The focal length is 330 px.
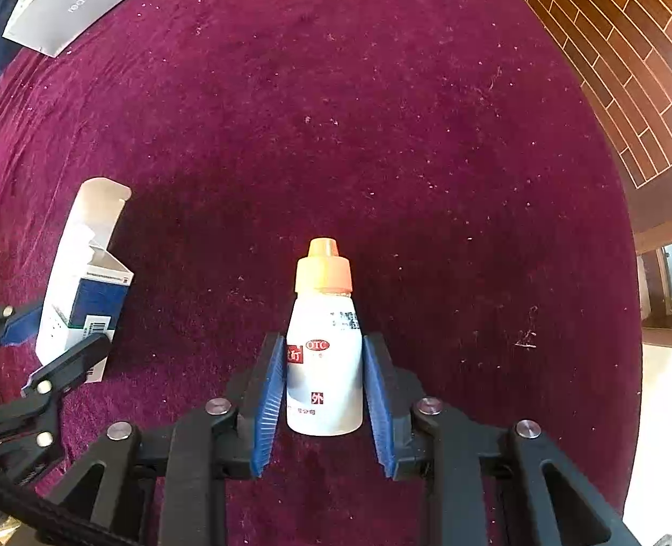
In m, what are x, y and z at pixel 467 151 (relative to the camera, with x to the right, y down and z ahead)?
(0.063, -0.057, 0.142)

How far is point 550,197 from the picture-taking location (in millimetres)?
130

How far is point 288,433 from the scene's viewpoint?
14.5 cm

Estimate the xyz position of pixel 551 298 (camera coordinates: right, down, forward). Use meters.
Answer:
(0.097, 0.012, 0.126)

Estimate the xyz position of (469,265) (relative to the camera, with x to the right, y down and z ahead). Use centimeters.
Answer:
(5.8, -0.3, 13.6)

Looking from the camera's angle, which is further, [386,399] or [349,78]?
[349,78]

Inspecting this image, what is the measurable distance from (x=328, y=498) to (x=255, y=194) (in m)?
0.160

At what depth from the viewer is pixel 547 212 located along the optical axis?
0.427 feet

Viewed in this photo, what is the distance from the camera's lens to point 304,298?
12.1 centimetres

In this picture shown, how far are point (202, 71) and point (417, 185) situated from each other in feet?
0.536

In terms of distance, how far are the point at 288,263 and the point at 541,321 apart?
0.119 m

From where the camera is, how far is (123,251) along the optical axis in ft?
0.557

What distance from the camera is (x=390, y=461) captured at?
7.0cm

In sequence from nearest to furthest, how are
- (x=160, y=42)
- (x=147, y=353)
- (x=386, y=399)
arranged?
(x=386, y=399) → (x=147, y=353) → (x=160, y=42)

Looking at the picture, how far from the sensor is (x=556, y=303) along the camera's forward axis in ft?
0.411

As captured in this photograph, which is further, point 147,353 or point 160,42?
point 160,42

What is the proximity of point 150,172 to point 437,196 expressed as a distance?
0.543 feet

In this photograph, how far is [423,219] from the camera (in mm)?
144

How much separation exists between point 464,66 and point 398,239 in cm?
10.5

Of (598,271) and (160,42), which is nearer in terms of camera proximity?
(598,271)

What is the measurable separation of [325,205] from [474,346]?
3.69 inches

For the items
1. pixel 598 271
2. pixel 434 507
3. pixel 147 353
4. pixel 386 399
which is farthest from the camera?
pixel 147 353

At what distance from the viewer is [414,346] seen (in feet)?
0.447
